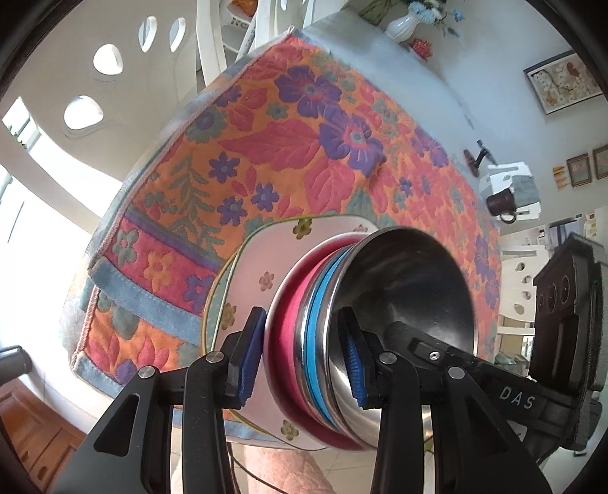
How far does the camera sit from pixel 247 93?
0.695 ft

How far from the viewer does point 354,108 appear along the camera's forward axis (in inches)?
11.54

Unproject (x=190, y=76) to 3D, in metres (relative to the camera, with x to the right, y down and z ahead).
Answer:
(-0.175, -0.277, 0.256)

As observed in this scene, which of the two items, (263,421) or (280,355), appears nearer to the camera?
(280,355)

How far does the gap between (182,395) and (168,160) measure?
184 mm

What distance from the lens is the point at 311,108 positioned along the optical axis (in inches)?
9.93

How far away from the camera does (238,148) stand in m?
0.202

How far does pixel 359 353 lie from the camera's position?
8.0 centimetres

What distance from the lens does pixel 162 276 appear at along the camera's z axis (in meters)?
0.156

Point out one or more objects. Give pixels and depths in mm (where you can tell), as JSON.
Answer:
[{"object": "white flowered square plate", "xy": [265, 262], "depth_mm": 152}, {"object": "brown mug", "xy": [501, 203]}, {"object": "white vase", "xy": [402, 25]}, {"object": "bright flowered cloth", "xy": [288, 151], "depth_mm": 226}, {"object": "steel bowl", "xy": [410, 288], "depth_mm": 141}, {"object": "red bowl", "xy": [290, 326], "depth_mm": 102}]

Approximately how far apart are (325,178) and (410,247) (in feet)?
0.454

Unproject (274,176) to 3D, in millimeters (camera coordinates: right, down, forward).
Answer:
(-26, -74, 214)

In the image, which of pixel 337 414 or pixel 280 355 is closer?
pixel 337 414

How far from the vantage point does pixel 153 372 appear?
64mm

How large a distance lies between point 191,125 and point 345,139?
18.1 centimetres

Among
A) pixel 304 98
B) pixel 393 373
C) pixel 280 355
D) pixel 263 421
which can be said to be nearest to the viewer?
pixel 393 373

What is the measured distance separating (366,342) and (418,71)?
34.89 inches

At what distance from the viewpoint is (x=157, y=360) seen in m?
0.145
